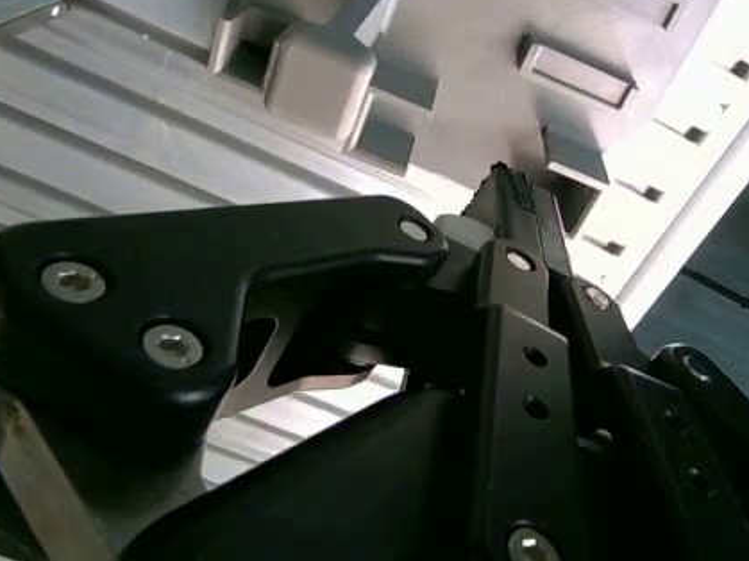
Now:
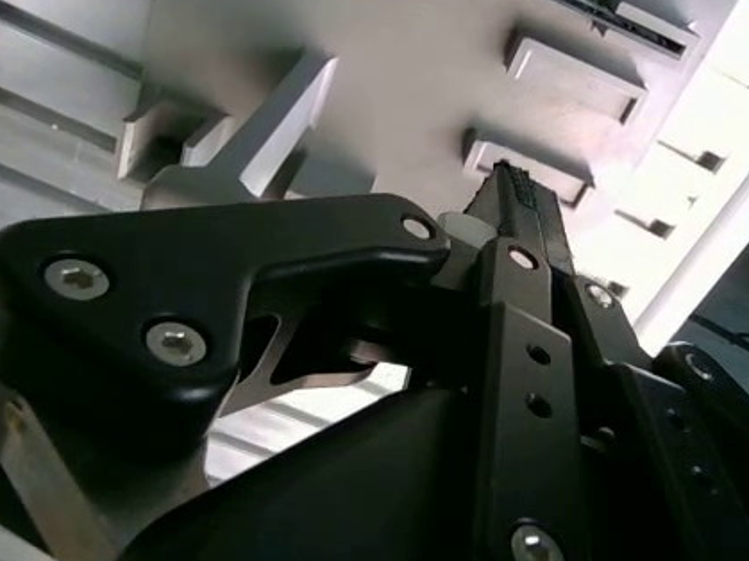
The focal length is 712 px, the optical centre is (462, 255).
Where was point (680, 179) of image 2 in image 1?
[715, 85]
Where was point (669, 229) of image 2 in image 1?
[703, 135]
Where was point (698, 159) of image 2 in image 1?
[731, 68]
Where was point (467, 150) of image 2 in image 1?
[523, 55]
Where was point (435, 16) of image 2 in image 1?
out of view
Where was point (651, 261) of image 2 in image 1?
[686, 166]
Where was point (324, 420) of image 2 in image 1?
hidden
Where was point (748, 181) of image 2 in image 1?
out of view
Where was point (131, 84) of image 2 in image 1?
out of view
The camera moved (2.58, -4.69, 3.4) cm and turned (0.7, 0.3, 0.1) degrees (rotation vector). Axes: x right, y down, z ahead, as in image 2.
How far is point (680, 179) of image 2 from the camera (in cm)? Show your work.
Same point in image 1: (715, 85)
Lens distortion: small
Without the rotation = (715, 85) rotated by (-0.7, -0.3, -0.1) degrees = (710, 94)
Shift in y = 94 - 179 = -85 px
Pixels from centre = 94 - 255 = -161 px
Depth = (focal length × move down - pixels from centre × move ahead) / shift = (712 × (-4.69) - (-161) × 3.4) / (-85) = (-3339.28 - (-547.4)) / (-85) = -2791.88 / (-85) = 32.8 cm
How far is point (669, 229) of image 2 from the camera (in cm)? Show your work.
Same point in image 1: (703, 135)
Lens distortion: small
Without the rotation = (703, 135) rotated by (-0.7, -0.3, -0.1) degrees = (698, 144)
Shift in y = 144 - 229 = -85 px
Pixels from centre = 144 - 255 = -111 px
Depth = (focal length × move down - pixels from centre × move ahead) / shift = (712 × (-4.69) - (-111) × 3.4) / (-85) = (-3339.28 - (-377.4)) / (-85) = -2961.88 / (-85) = 34.8 cm
